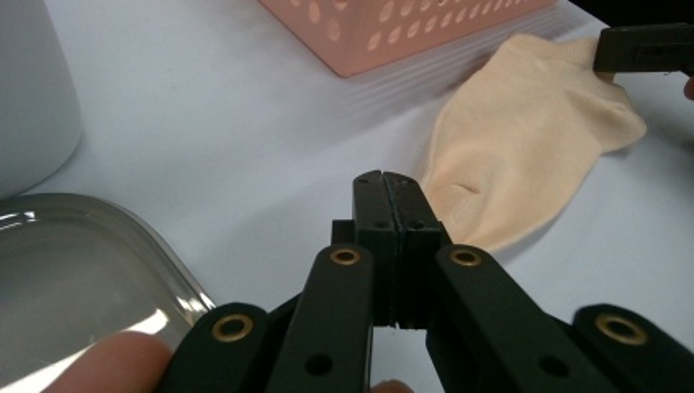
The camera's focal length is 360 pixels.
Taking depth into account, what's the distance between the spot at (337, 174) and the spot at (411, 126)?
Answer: 0.053 m
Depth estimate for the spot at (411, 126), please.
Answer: 0.179 m
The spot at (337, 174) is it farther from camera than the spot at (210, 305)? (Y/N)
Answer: Y
